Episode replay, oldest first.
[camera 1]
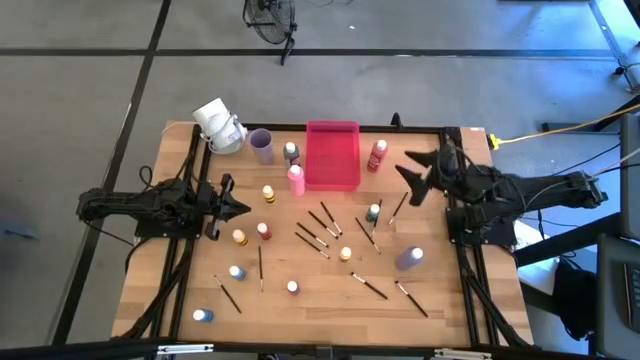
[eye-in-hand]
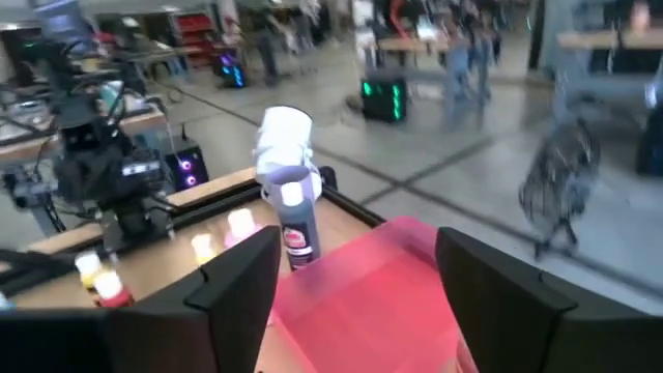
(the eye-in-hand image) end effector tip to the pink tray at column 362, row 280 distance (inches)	16
